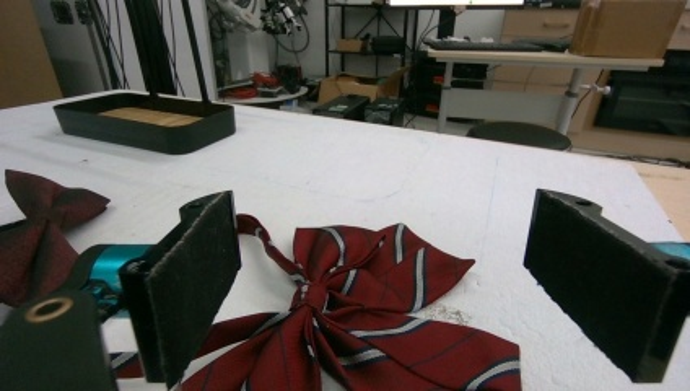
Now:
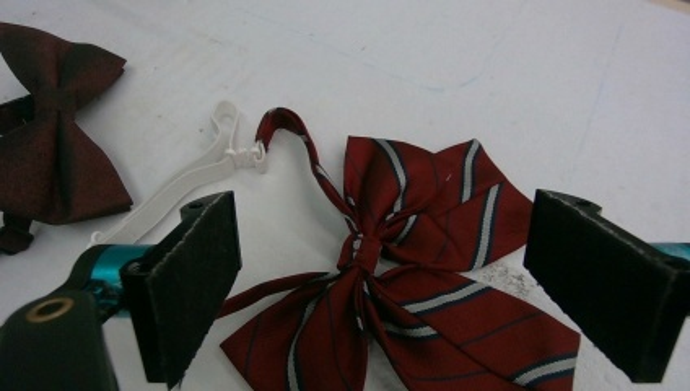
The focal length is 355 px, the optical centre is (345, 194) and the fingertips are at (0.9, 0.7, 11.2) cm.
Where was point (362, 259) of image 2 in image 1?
[310, 299]
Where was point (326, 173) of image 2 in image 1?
[277, 249]
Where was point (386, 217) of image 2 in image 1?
[330, 270]
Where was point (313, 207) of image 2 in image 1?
[266, 283]
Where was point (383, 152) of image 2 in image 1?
[325, 232]
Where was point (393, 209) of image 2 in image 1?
[336, 265]
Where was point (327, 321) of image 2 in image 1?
[280, 351]
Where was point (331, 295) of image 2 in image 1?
[282, 330]
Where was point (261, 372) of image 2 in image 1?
out of view
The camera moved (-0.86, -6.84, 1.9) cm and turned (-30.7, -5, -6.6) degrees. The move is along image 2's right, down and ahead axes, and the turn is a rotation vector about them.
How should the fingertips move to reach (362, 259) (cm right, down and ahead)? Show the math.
Match in image 1: (310, 299)
Lens distortion: small
Without the rotation = (310, 299) rotated by (30.7, 5, 6.6) degrees = (341, 101)
Disparity in y = 101 - 259 = -158 px
Pixels from centre = 101 - 194 = -93 px
Depth = (focal length * move down - pixels from centre * move ahead) / disparity = (355 * (-6.84) - (-93) * 1.9) / (-158) = (-2428.2 - (-176.7)) / (-158) = -2251.5 / (-158) = 14.2 cm
Right of the camera = (x - centre x) * depth / focal length = (362 - 345) * 14.2 / 355 = 0.7 cm
Down from the camera = (y - centre y) * depth / focal length = (259 - 194) * 14.2 / 355 = 2.6 cm
From the fingertips = (right, down, depth) - fingertips = (0.7, 2.6, 14.2) - (0.9, 0.7, 11.2) = (-0.2, 1.9, 3.0) cm
Would closing now pinch that exact spot? no
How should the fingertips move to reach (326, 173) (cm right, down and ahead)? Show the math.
Match in image 1: (277, 249)
Lens distortion: small
Without the rotation = (277, 249) rotated by (30.7, 5, 6.6) degrees = (311, 45)
Disparity in y = 45 - 173 = -128 px
Pixels from centre = 45 - 194 = -149 px
Depth = (focal length * move down - pixels from centre * move ahead) / disparity = (355 * (-6.84) - (-149) * 1.9) / (-128) = (-2428.2 - (-283.1)) / (-128) = -2145.1 / (-128) = 16.8 cm
Right of the camera = (x - centre x) * depth / focal length = (326 - 345) * 16.8 / 355 = -0.9 cm
Down from the camera = (y - centre y) * depth / focal length = (173 - 194) * 16.8 / 355 = -1.0 cm
From the fingertips = (right, down, depth) - fingertips = (-0.9, -1.0, 16.8) - (0.9, 0.7, 11.2) = (-1.8, -1.7, 5.6) cm
Would closing now pinch that exact spot? no
